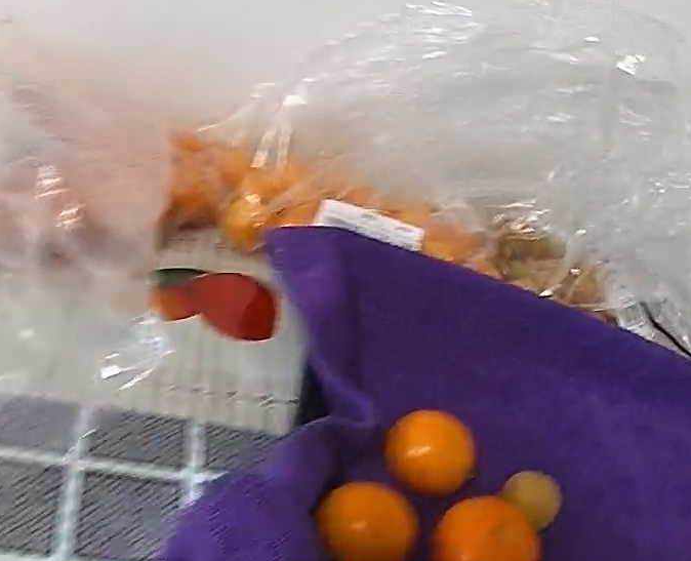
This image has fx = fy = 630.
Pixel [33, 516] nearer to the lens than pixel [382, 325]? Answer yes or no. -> yes
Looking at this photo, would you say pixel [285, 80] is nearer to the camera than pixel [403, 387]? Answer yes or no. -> no
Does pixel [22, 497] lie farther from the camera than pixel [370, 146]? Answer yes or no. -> no
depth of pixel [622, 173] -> 40.0 centimeters
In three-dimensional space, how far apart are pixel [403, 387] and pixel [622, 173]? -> 23.6 centimeters
